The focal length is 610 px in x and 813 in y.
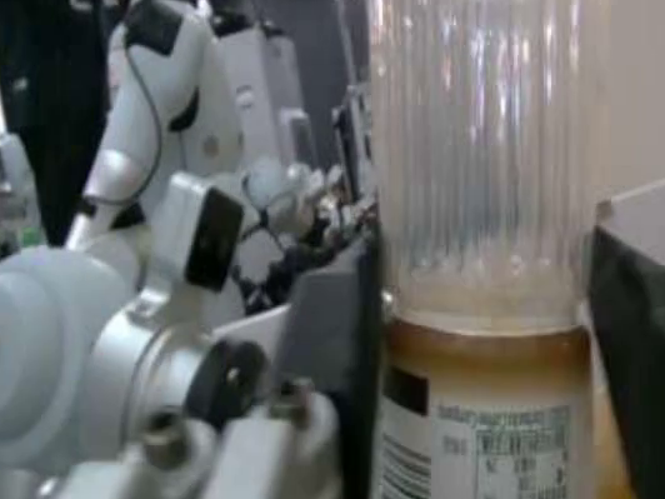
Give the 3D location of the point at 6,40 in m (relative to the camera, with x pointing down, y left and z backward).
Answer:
(-0.420, 0.858, -1.814)

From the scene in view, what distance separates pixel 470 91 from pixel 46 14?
1949mm

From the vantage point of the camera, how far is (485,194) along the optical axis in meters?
0.12

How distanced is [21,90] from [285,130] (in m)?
1.02

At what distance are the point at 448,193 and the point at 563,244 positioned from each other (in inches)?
0.97

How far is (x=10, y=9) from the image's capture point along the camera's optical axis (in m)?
1.80

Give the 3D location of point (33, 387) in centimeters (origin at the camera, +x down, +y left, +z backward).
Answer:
(5.2, 14.8, -33.3)

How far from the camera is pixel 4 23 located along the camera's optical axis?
1807 mm

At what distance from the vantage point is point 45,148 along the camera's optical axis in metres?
1.85

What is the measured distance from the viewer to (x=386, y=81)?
0.12 meters

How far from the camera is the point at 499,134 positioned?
4.50 inches

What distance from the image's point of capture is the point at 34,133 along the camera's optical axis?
6.062 feet

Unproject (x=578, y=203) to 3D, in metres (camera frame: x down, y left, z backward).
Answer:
(-0.007, -0.049, -0.116)

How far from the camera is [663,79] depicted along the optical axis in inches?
34.25

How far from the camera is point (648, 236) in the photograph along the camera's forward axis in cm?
80.8

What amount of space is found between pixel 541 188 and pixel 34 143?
76.99 inches
